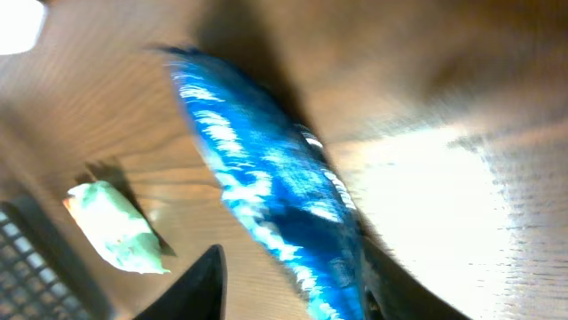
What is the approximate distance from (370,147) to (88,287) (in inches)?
26.70

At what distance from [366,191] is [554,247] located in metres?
0.07

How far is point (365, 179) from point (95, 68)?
21.6 cm

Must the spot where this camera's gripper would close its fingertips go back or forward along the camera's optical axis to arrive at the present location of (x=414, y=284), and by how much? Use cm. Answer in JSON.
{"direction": "back", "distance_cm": 3.3}

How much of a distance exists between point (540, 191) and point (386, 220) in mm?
62

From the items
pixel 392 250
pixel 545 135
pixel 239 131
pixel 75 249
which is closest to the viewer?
pixel 545 135

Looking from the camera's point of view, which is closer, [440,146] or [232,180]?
[440,146]

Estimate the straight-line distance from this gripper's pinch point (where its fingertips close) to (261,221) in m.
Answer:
0.05

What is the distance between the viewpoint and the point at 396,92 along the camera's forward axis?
11.5cm

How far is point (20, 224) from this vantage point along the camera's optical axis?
51.0 cm

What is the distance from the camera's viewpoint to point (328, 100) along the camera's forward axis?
13.2 cm

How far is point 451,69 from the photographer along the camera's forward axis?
4.00 inches

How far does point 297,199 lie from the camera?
0.450ft

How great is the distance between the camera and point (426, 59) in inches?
4.10

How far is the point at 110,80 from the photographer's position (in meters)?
0.22

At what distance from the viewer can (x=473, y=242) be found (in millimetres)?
128

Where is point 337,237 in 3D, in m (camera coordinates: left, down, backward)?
(-0.027, 0.038, -0.139)

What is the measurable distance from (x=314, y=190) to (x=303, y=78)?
52mm

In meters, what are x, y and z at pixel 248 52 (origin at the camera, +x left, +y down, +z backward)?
(0.016, -0.053, -0.142)

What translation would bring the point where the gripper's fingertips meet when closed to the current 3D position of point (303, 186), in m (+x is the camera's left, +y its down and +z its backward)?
(-0.010, -0.022, -0.041)

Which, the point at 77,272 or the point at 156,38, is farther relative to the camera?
the point at 77,272

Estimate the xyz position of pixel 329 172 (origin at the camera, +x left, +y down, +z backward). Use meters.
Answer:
(-0.025, 0.007, -0.150)

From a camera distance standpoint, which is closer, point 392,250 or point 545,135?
point 545,135

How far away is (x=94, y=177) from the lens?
32.8 cm

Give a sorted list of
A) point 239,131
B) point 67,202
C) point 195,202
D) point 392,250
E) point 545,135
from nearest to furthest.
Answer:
point 545,135 → point 239,131 → point 392,250 → point 195,202 → point 67,202

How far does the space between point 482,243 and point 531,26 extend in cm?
8.8

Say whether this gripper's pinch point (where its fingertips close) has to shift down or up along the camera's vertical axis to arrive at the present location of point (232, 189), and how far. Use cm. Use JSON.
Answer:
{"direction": "up", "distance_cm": 2.0}
